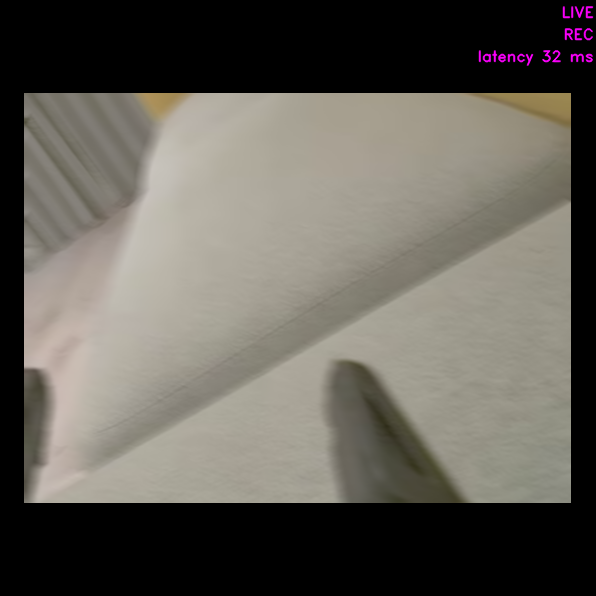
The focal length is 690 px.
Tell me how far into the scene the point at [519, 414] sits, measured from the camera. 0.30 m.
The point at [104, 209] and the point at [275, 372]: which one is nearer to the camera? The point at [275, 372].
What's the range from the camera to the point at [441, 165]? 0.67 m.
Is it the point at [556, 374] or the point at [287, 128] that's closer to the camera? The point at [556, 374].
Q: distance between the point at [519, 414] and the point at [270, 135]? 0.88 m.
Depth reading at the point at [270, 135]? 1.11 m.
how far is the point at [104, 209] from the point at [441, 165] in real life 3.37 m.
